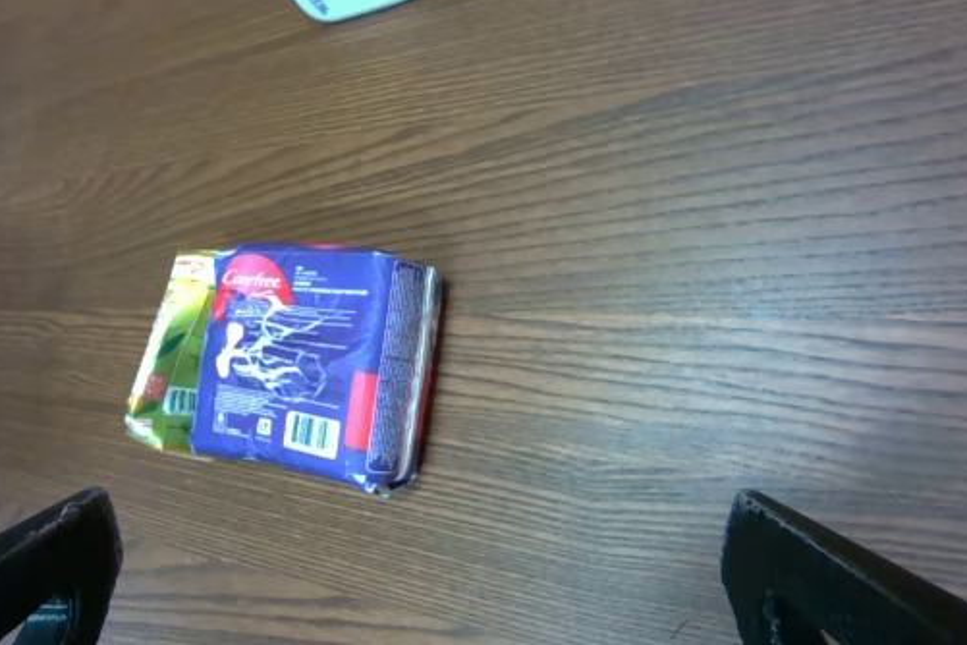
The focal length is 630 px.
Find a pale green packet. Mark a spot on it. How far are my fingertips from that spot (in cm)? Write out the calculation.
Where the fingertips would meet: at (415, 524), depth ≈ 9.5 cm
Pale green packet: at (166, 377), depth ≈ 37.9 cm
Forward = object depth − fingertip depth = 37.9 − 9.5 = 28.4 cm
Right of the fingertips ≈ -15.1 cm
Down from the fingertips ≈ 1.5 cm
Straight-line distance = √(forward² + right² + down²) = √(28.4² + (-15.1)² + 1.5²) = 32.2 cm
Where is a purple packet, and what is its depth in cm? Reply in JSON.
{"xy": [327, 313], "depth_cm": 32.9}
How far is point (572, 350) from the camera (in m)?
0.32
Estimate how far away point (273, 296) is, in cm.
34.9
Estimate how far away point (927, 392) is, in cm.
25.1
